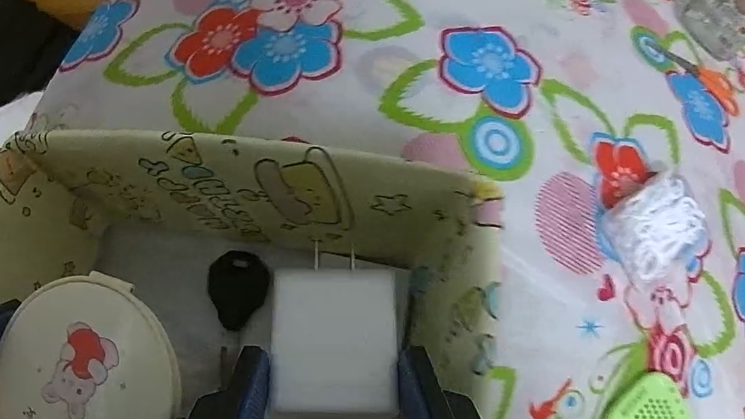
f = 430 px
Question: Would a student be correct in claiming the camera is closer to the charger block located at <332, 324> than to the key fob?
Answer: Yes

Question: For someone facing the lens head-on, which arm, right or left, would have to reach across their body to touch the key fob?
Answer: Left

